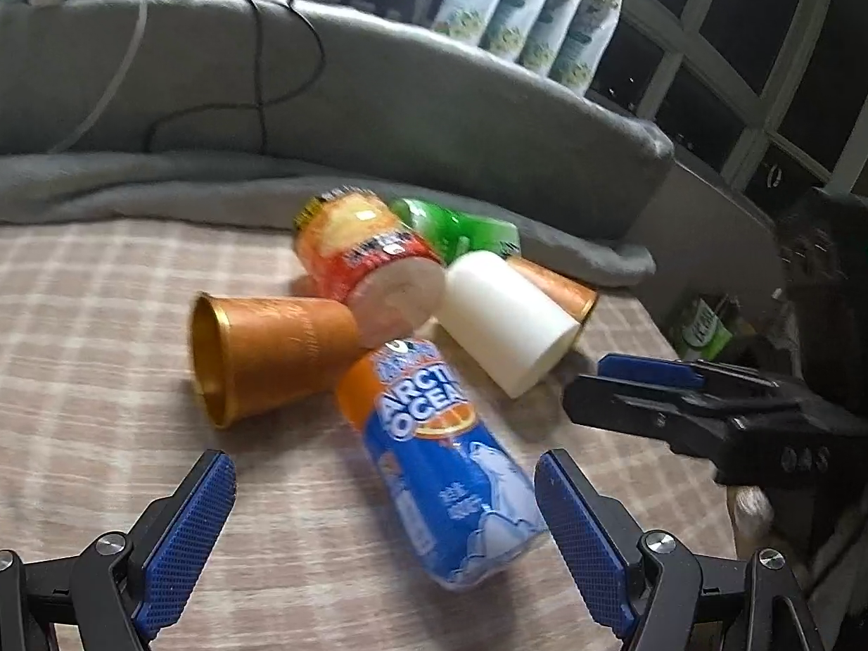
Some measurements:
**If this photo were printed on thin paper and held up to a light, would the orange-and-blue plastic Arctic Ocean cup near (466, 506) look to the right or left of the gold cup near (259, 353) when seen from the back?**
Left

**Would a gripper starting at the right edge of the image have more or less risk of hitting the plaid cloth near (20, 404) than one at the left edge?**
Less

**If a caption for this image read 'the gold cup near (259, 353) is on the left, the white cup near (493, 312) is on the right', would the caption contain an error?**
No

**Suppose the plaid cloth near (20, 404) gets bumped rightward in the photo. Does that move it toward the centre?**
Yes

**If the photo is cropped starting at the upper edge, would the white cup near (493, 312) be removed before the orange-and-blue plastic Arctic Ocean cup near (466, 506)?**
Yes

